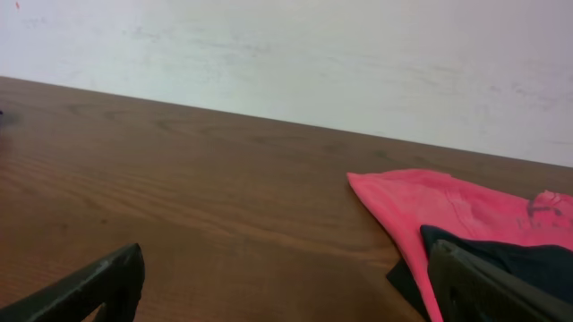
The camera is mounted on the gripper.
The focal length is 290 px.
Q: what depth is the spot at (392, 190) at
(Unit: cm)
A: 40.9 cm
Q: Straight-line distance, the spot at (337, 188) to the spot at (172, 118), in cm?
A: 36.1 cm
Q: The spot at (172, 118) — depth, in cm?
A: 58.1 cm
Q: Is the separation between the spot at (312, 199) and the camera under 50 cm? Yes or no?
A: yes
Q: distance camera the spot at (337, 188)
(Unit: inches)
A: 16.8 in
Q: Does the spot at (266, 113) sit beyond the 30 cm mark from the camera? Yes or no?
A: yes
